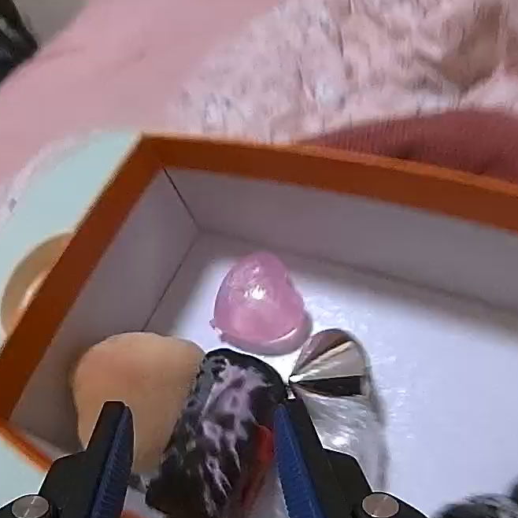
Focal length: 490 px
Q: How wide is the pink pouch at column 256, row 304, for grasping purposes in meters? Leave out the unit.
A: 0.039
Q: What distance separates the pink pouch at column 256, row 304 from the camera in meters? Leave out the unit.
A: 0.195
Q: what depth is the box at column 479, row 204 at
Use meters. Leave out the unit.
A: 0.134
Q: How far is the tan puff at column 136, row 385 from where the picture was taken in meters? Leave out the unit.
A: 0.173
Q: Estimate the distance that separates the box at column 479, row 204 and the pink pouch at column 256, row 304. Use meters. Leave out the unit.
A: 0.096
